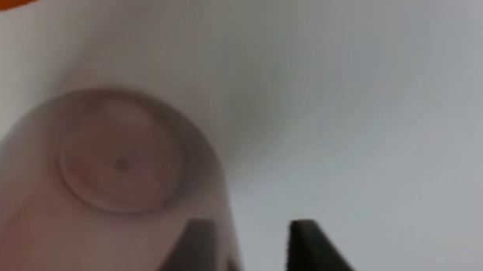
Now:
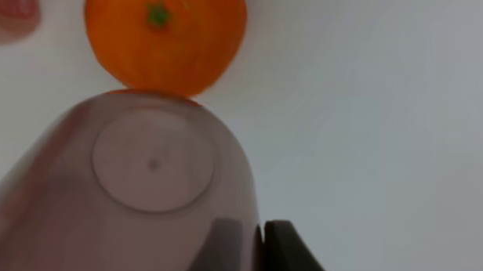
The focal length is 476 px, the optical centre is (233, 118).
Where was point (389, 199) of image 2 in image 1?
[414, 173]
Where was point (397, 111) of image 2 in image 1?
[439, 35]
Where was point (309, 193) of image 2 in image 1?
[288, 171]
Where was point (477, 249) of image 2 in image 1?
out of view
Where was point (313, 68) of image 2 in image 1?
out of view
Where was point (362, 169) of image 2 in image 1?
[374, 132]
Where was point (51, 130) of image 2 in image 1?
out of view
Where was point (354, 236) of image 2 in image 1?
[358, 225]
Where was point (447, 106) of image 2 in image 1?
out of view
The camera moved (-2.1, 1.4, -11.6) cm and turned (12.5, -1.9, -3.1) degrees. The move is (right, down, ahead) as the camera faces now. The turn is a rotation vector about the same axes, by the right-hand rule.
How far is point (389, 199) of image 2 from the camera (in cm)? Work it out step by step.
Match in image 1: (414, 173)
Lens distortion: small
Corrected for the turn = (414, 173) rotated by (-12.5, 1.9, 3.1) degrees = (436, 295)
Parallax in y = 295 - 199 = 96 px
Pixels from centre = 295 - 118 = 177 px
Depth = (focal length * move down - pixels from centre * move ahead) / parallax = (476 * 1.4 - 177 * (-11.6)) / 96 = (666.4 - (-2053.2)) / 96 = 2719.6 / 96 = 28.3 cm
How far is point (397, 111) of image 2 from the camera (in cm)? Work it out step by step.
Match in image 1: (439, 35)
Lens distortion: small
Corrected for the turn = (439, 35) rotated by (-12.5, 1.9, 3.1) degrees = (457, 151)
Parallax in x = 457 - 397 = 60 px
Pixels from centre = 457 - 233 = 224 px
Depth = (focal length * move right - pixels from centre * move ahead) / parallax = (476 * (-2.1) - 224 * (-11.6)) / 60 = (-999.6 - (-2598.4)) / 60 = 1598.8 / 60 = 26.6 cm
